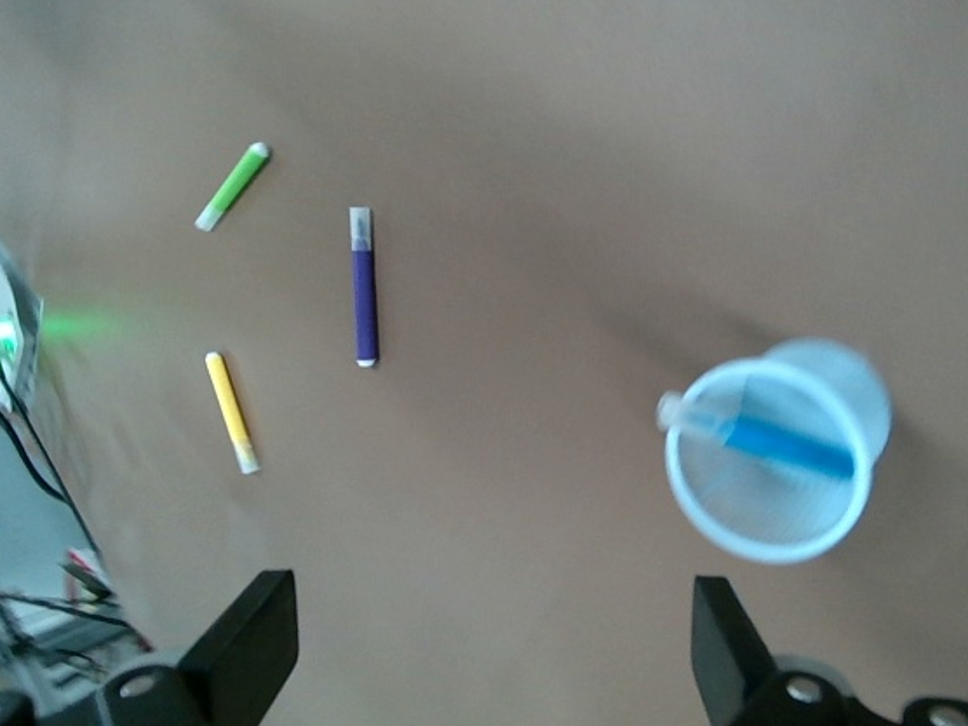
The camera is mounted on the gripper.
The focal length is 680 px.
Operator: For a straight-on approach to the blue marker seen at (357,213), what lateral and vertical repositioning does the gripper need first (centimeters)?
Robot: Shift 13.9 centimetres left and 12.2 centimetres up.
Operator: What forward distance along the approach axis separates the fingertips from the blue marker seen at (357,213) (centimeters)?
Robot: 40.4 centimetres ahead.
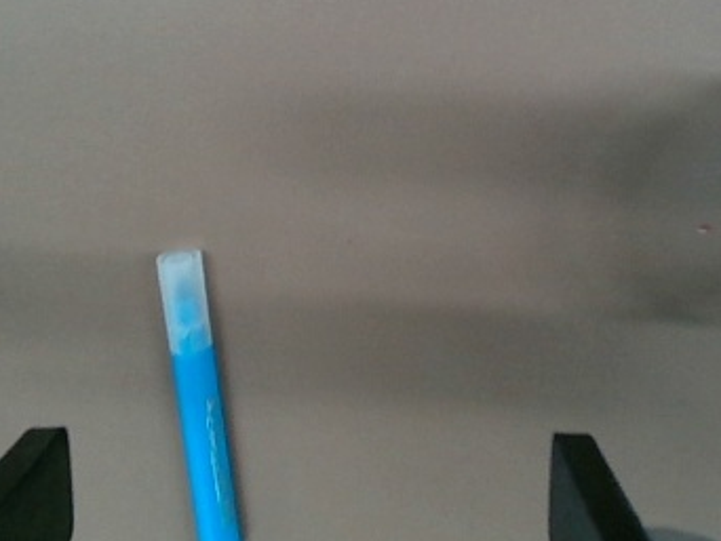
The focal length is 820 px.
Operator: For a straight-on approach to the blue marker seen at (180,268), what lateral and vertical repositioning does the gripper need first (centimeters)?
Robot: Shift 5.7 centimetres left and 0.6 centimetres up.
Operator: What forward distance along the approach axis separates the fingertips from the blue marker seen at (180,268) (centimeters)?
Robot: 12.8 centimetres ahead.
